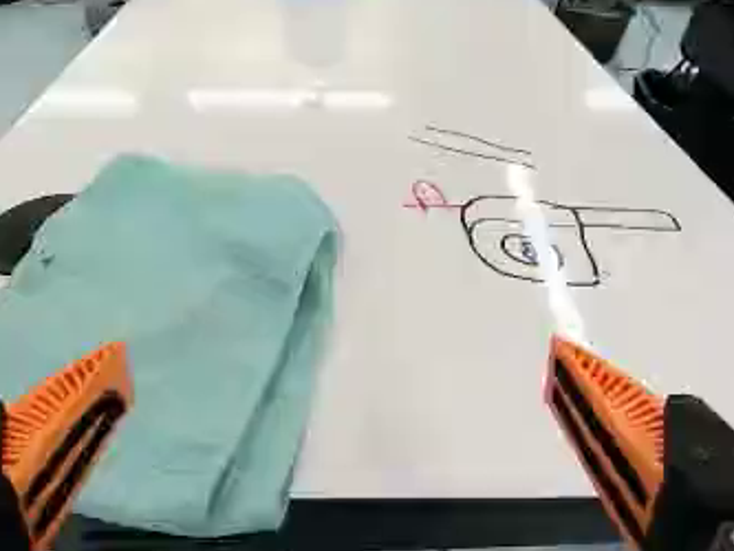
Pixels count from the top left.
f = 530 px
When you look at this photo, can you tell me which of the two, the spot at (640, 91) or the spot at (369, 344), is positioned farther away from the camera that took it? The spot at (640, 91).
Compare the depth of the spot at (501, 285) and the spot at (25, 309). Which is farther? The spot at (501, 285).
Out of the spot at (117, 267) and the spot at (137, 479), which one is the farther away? The spot at (117, 267).
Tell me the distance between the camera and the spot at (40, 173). About 397 mm.
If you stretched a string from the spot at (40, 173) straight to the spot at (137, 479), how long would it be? About 298 mm.
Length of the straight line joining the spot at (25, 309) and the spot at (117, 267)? About 51 mm.
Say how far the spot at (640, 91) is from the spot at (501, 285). About 1394 mm.
